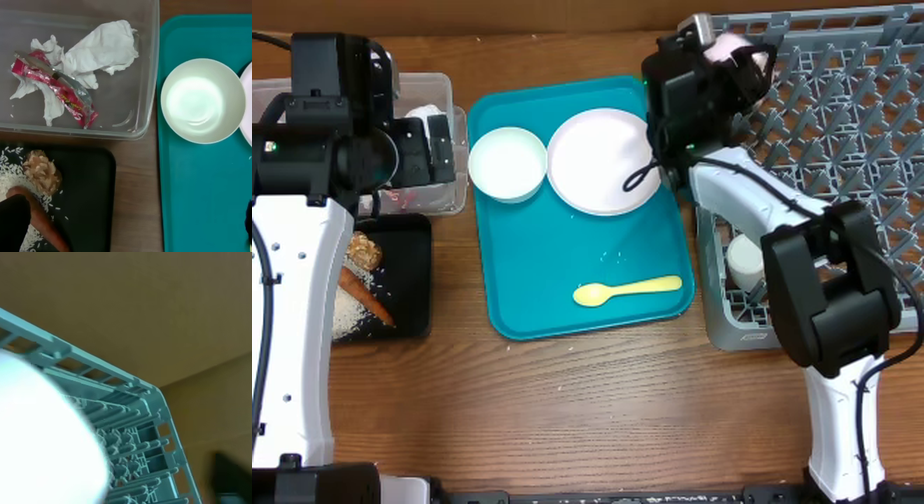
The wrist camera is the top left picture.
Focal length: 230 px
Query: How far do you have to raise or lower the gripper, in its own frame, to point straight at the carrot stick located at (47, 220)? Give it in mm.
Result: down 189 mm
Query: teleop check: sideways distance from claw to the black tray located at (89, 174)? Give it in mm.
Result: left 75 mm
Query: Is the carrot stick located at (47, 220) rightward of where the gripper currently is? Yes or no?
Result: no
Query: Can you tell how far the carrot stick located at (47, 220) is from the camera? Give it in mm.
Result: ~321 mm
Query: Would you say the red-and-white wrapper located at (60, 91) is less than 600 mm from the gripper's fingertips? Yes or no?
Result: yes
